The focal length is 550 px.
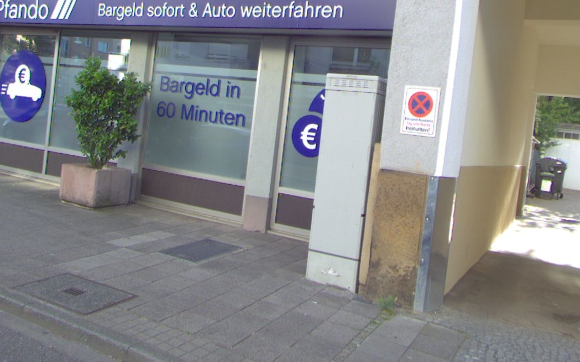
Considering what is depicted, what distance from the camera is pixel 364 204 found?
4.91m

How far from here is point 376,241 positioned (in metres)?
4.78

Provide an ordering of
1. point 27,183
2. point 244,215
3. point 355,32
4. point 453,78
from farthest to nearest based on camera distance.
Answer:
point 27,183 → point 244,215 → point 355,32 → point 453,78

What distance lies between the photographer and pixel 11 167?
9236 mm

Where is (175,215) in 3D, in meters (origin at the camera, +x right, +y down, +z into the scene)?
(-1.58, 0.45, 7.52)

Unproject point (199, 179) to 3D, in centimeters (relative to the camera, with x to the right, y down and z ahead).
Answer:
(-123, -2, 743)

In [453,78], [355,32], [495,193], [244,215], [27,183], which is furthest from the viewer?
[27,183]

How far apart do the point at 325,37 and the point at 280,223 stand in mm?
2282

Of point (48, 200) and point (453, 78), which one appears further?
point (48, 200)

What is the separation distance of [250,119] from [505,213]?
5435 mm

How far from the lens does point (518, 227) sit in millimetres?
11584

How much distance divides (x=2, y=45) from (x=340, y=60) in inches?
238

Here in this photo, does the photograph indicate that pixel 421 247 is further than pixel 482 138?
No

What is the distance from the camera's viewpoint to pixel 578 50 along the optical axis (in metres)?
13.2

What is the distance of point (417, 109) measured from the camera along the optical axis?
4.66m

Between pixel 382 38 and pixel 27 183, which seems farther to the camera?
pixel 27 183

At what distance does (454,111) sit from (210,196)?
149 inches

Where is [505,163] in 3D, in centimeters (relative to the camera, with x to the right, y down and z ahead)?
(354, -28, 906)

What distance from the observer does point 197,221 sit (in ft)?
23.8

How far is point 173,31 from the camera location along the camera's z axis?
7384 millimetres

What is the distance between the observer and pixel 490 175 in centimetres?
737

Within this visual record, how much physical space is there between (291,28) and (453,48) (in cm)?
221

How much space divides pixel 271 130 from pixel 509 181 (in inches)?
205
